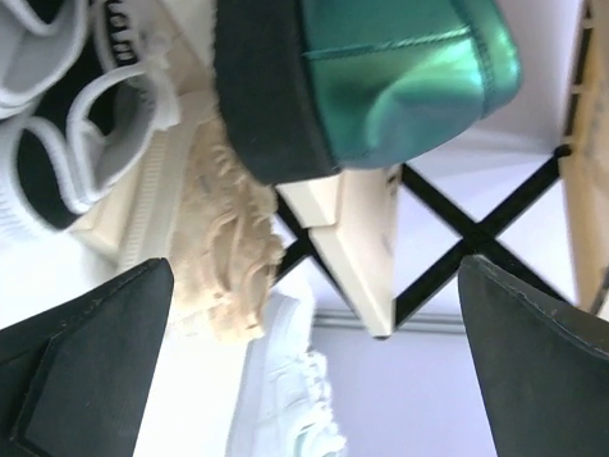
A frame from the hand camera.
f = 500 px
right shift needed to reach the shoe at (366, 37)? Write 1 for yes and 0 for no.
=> 1
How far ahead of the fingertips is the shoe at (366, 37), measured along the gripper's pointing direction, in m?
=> 0.069 m
